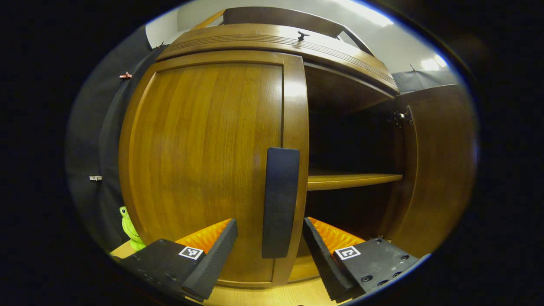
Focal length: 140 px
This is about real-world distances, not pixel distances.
**Question:** What distance is there between pixel <373, 170> and pixel <344, 244>?
**Answer:** About 33.6 cm

**Question:** Is it the case that pixel <280, 210> is closer to the camera than pixel <223, 183>? Return a boolean.
**Answer:** True

**Question:** Pixel <344, 244> — depth?
**Answer:** About 7.6 cm

